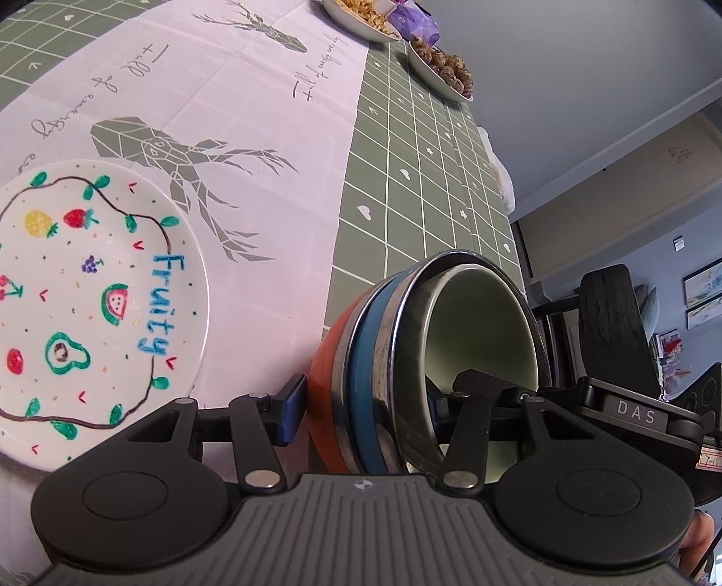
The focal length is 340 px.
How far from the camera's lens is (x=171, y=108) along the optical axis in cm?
19.4

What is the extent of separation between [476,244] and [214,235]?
1.017 ft

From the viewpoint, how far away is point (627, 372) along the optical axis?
641 mm

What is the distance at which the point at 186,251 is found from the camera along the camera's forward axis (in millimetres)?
144

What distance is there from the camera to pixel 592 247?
6.689 feet

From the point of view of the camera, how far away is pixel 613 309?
2.394 ft

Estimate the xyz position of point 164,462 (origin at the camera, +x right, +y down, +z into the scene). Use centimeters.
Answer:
(-4.3, 3.5, 5.8)

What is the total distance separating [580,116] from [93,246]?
151.8 centimetres

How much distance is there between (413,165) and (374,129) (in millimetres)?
63

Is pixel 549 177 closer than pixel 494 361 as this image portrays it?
No

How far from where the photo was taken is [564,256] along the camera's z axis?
223.8cm

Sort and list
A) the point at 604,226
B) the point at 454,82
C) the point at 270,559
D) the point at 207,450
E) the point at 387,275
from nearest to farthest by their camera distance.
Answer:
the point at 270,559 < the point at 207,450 < the point at 387,275 < the point at 454,82 < the point at 604,226

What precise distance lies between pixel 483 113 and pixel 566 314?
6.169ft

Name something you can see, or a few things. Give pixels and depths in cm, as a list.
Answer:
- painted fruit plate (90, 307): 11.3 cm
- counter (406, 180): 34.9 cm

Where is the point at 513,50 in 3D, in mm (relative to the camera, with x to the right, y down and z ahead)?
(516, -855, 817)

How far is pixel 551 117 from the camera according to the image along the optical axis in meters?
1.031

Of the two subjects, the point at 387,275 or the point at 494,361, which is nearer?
the point at 494,361

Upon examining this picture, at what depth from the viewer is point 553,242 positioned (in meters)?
2.356
